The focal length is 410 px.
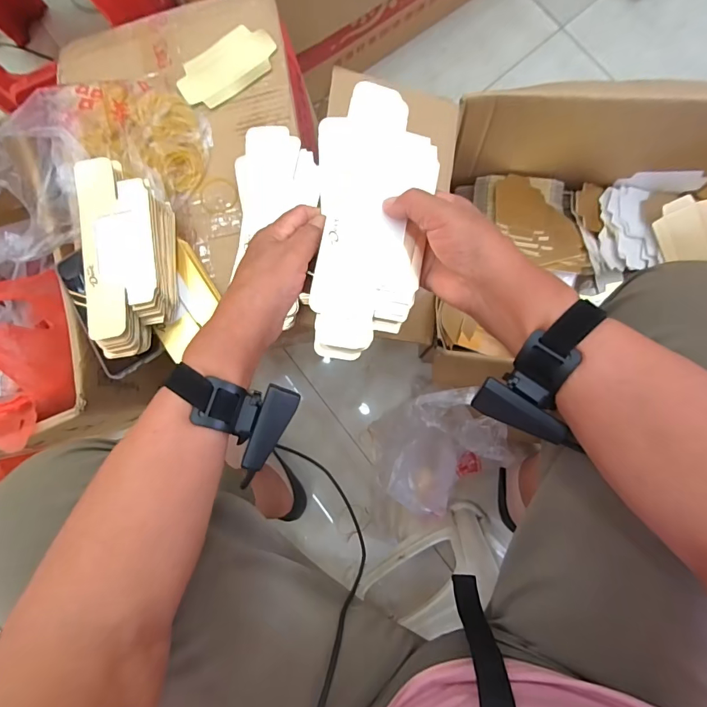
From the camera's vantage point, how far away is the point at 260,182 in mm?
470

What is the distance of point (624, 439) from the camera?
259 millimetres

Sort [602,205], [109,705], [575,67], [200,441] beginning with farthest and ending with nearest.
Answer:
[575,67] → [602,205] → [200,441] → [109,705]

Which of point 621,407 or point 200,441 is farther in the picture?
point 200,441

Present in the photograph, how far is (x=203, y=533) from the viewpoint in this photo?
297mm

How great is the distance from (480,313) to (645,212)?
55.1 centimetres

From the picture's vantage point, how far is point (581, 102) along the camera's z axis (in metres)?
0.521

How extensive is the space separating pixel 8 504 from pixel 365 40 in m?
0.844

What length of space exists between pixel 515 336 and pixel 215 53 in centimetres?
51.7

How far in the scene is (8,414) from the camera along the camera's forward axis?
0.526m

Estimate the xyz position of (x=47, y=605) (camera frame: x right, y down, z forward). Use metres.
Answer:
(-0.170, 0.140, 0.228)

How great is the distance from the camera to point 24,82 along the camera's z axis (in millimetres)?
695

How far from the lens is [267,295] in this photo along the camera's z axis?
1.037 feet

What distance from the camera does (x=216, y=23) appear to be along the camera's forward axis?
1.717 ft

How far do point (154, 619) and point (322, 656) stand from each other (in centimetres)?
16.7

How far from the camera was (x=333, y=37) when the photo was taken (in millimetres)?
676

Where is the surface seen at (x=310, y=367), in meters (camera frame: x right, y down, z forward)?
(-0.083, 0.028, 0.788)

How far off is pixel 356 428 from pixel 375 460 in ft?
0.224

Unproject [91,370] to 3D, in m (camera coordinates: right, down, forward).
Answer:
(-0.347, 0.022, 0.543)

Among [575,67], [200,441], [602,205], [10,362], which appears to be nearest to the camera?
[200,441]

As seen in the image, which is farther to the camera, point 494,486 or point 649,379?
point 494,486

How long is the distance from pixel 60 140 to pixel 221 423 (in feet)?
1.443

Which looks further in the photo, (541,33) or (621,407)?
(541,33)
